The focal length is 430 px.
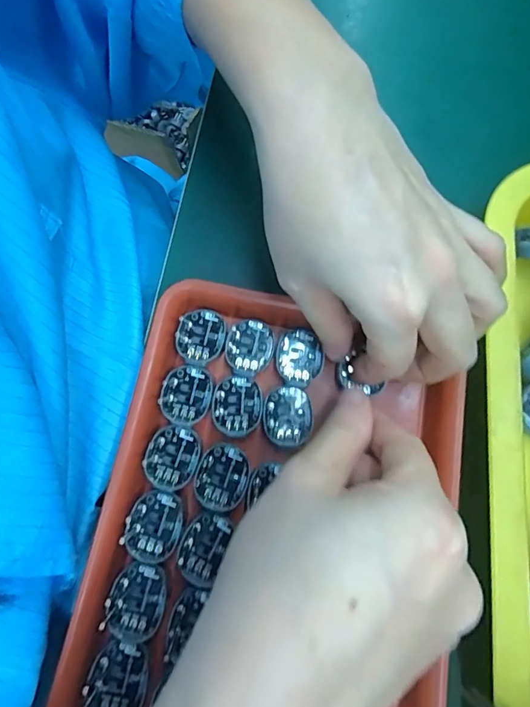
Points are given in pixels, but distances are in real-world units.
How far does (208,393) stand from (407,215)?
0.437 feet

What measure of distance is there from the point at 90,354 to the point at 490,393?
19.4 cm

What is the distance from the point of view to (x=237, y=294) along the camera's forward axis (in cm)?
22.6

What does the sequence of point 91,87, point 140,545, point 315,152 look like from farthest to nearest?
point 91,87 → point 140,545 → point 315,152

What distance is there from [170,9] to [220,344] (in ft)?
0.534

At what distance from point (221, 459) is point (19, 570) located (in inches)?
3.44

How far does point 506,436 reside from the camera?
204 mm

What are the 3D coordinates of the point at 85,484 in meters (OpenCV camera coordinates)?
(-0.085, 0.057, 0.228)

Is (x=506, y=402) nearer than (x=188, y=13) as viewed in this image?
No

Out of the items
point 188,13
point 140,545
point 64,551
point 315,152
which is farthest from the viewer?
point 140,545

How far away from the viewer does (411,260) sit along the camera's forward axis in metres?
0.149

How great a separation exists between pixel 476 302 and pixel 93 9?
231mm

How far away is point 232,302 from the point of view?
0.748 ft

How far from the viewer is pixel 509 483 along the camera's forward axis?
0.202 metres

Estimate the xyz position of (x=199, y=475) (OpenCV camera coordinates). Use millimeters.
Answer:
(-31, 53, 226)

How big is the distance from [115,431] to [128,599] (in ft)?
0.232

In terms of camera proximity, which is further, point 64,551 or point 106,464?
point 106,464

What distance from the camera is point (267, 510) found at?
0.160 m

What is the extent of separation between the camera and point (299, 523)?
151 mm

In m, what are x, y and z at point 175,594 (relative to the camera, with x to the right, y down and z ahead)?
(-0.040, 0.101, 0.224)

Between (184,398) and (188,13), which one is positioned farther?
(184,398)

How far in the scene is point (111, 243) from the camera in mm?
248

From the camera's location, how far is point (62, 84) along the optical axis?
0.251 m
